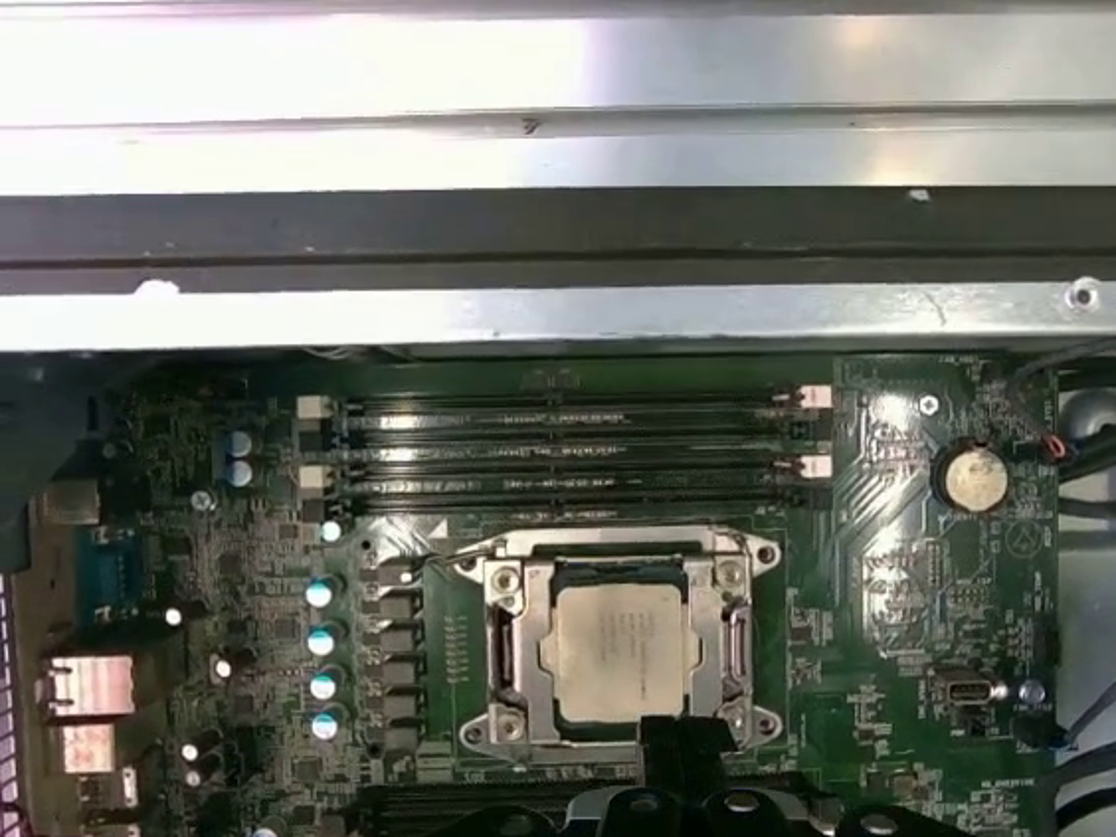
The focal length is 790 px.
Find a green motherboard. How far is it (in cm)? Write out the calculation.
Location: (297, 547)
Edges: (74, 648), (1054, 578)
Size in the image = sqrt((1054 - 74)^2 + (648 - 578)^2) = 982 px
Physical size ≈ 30.3 cm
Depth = focal length * physical size / size in the image = 790 * 30.3 / 982 = 24.4 cm
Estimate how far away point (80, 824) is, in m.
0.233
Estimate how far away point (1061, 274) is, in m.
0.100
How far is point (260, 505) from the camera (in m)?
0.247
